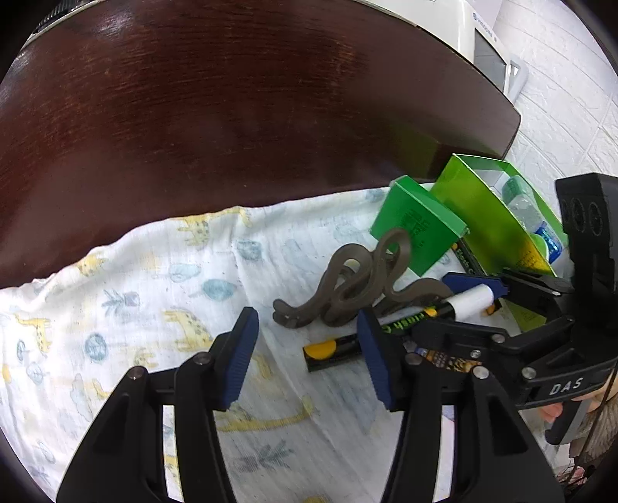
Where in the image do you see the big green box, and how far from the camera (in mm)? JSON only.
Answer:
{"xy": [483, 216], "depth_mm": 195}

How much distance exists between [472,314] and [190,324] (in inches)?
7.09

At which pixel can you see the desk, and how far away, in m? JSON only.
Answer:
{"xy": [231, 116], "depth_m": 0.103}

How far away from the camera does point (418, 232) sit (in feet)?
0.518

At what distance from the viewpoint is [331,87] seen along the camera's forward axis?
0.113m

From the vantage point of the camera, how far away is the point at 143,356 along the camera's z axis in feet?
0.341

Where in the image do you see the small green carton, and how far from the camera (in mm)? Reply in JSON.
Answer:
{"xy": [413, 228], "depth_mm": 159}

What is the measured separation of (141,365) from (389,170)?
24.2 cm

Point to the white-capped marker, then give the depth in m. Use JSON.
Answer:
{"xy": [406, 322], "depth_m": 0.122}

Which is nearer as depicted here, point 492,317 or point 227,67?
point 227,67

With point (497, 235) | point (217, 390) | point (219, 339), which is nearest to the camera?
point (217, 390)

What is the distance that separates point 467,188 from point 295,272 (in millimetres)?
199

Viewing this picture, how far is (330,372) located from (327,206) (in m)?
0.121

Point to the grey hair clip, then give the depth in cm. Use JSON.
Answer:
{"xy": [348, 286], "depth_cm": 12.8}

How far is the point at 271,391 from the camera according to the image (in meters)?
0.112

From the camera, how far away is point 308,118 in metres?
0.125

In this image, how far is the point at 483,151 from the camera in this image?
0.839 feet

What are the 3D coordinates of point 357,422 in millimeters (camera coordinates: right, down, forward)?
(27, 97, 108)

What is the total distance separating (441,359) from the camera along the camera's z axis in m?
0.118

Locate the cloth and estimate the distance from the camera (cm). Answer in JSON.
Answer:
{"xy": [134, 294], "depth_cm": 12.3}

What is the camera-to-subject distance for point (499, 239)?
18.3 cm

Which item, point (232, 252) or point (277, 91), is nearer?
point (277, 91)

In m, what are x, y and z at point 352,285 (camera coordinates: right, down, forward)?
(0.023, 0.018, 0.128)
